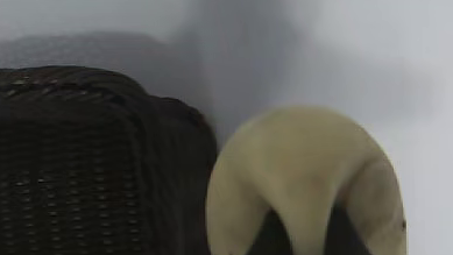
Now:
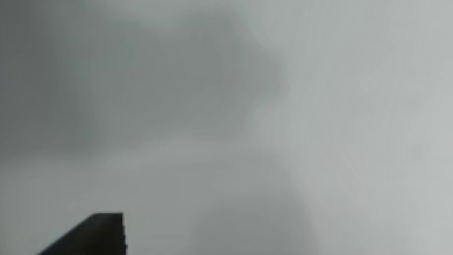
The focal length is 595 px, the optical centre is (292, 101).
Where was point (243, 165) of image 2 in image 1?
out of view
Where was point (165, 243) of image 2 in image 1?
out of view
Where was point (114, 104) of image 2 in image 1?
out of view
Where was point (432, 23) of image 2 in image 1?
out of view
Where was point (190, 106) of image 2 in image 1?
out of view
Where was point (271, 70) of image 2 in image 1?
out of view
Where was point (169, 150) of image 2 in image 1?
out of view
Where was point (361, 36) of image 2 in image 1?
out of view
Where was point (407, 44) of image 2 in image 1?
out of view
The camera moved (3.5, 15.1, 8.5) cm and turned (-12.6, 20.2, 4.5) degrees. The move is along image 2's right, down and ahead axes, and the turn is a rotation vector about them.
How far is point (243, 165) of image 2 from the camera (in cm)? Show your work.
Match in image 1: out of view, so can't triangulate
Estimated depth ~ 37.2 cm
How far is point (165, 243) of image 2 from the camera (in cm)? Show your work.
Match in image 1: out of view, so can't triangulate
Estimated depth ~ 38.4 cm
